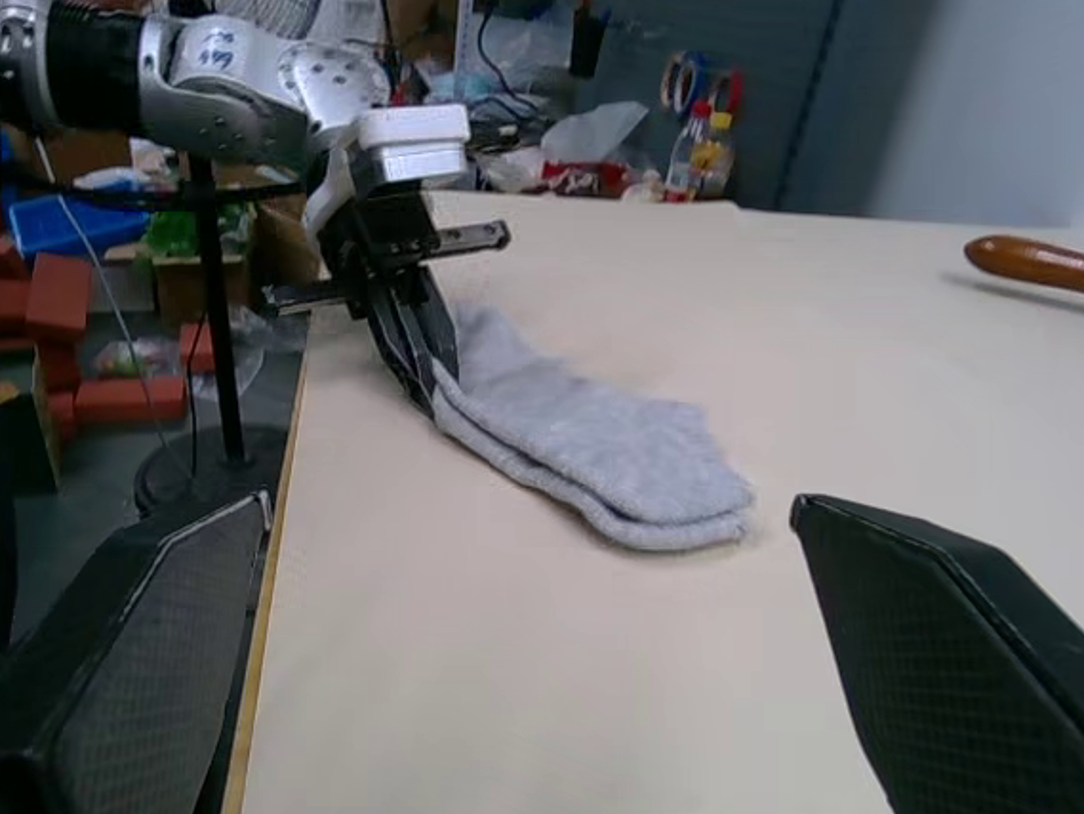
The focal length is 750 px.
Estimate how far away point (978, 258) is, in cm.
59.7
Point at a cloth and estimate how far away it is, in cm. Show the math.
Pixel: (635, 464)
Opposite edges: (434, 367), (743, 516)
Size in pixels = √((743 - 434)² + (516 - 367)²) = 343 px
Actual size ≈ 15.2 cm
Depth = focal length · actual size / size in pixels = 750 · 15.2 / 343 = 33.2 cm
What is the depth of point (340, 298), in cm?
38.0
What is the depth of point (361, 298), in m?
0.36
